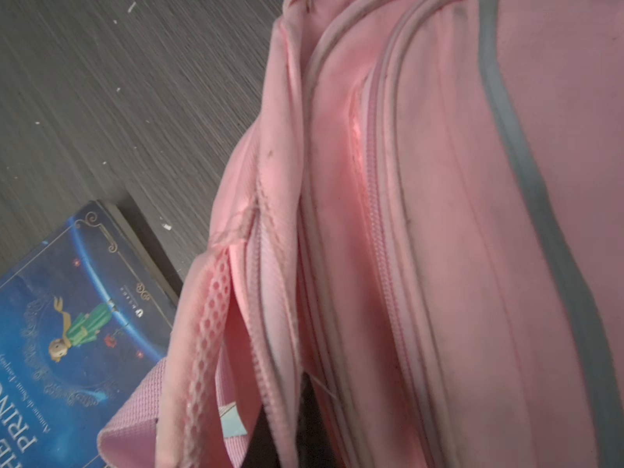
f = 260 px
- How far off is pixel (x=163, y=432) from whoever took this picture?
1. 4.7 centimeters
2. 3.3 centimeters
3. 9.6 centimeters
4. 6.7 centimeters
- 4
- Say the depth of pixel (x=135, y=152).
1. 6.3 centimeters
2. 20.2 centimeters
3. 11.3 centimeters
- 2
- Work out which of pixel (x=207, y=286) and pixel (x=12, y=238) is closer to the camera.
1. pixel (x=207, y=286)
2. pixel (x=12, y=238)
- 1
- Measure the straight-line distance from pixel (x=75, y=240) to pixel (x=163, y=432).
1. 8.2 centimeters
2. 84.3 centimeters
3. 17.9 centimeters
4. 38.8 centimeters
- 3
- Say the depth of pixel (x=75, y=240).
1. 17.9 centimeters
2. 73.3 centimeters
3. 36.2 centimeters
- 1
